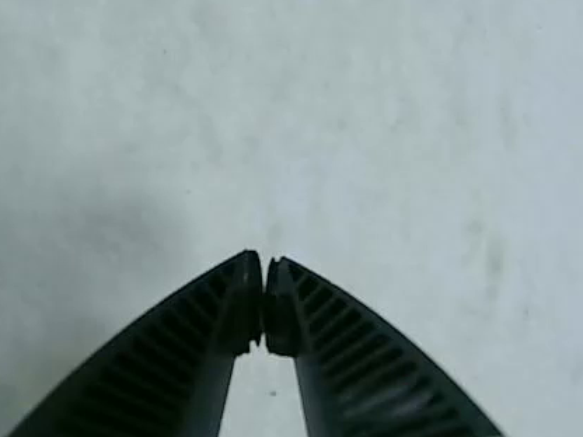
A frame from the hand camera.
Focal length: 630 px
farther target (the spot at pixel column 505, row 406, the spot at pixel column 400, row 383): the spot at pixel column 505, row 406
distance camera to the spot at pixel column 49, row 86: 14.9 cm
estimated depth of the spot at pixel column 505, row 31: 20.7 cm
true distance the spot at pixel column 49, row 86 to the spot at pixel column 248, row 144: 5.1 cm
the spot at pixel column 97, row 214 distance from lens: 15.1 cm
